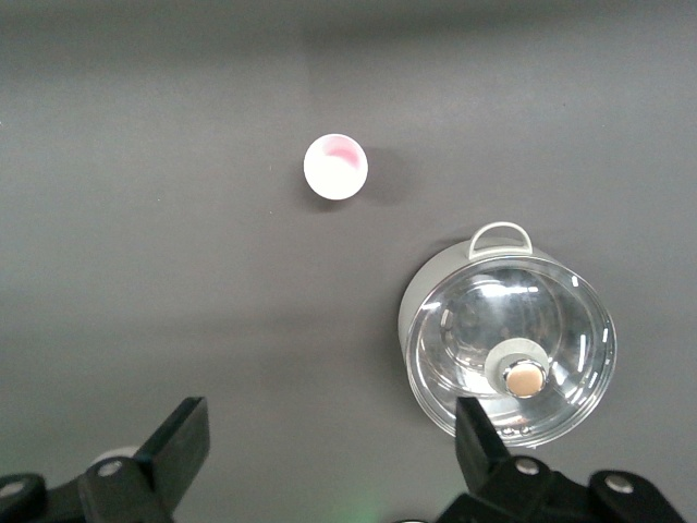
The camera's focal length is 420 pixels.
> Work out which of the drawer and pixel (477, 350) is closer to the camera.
Not in view
> Using depth, how far is pixel (604, 420) from pixel (440, 207) in inches? Number only.
16.2
> Depth reading at the knob in inches? Number only.
17.1
